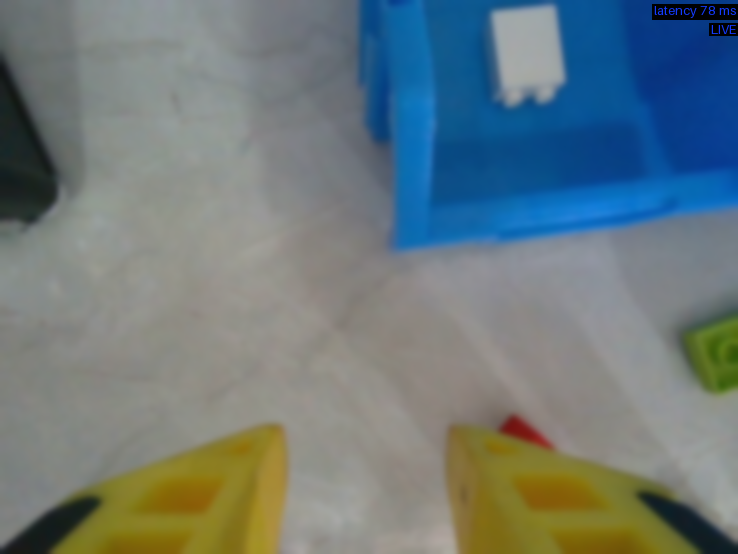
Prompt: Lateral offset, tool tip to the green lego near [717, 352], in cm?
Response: right by 17.4

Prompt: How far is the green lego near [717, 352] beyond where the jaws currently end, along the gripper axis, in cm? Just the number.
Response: 11.3

